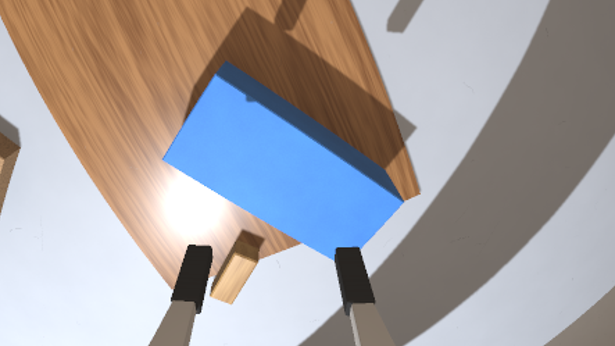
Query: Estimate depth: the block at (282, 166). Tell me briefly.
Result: It's roughly 0.212 metres from the lens.
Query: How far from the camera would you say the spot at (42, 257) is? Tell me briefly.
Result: I'd estimate 0.287 metres.
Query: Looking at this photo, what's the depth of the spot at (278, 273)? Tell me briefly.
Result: Approximately 0.308 metres.
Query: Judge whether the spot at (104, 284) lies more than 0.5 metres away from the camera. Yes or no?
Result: no
